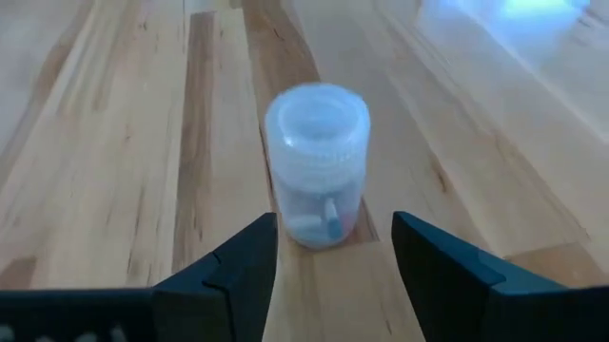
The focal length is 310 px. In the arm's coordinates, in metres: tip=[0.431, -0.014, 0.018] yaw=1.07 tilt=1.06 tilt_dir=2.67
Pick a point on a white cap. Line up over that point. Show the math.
White cap: at (318, 118)
Spot straight below the gripper: (340, 225)
Offset right in the picture: about -0.007 m
Offset up in the picture: about 0.017 m
Picture right, in the arm's axes = (cos(yaw), sin(yaw)) = (cos(1.07), sin(1.07)) = (0.480, 0.877)
Picture up, in the arm's axes = (-sin(yaw), cos(yaw)) = (-0.877, 0.480)
Move = offset right * picture right + offset up * picture up = -0.007 * (0.480, 0.877) + 0.017 * (-0.877, 0.480) = (-0.018, 0.002) m
Target = tip + move = (0.431, -0.014) + (-0.018, 0.002) = (0.413, -0.012) m
Length of the move = sqrt((-0.018)^2 + 0.002^2) = 0.018 m
Lined up to begin with (within 0.02 m)? 0.018 < 0.02, so yes
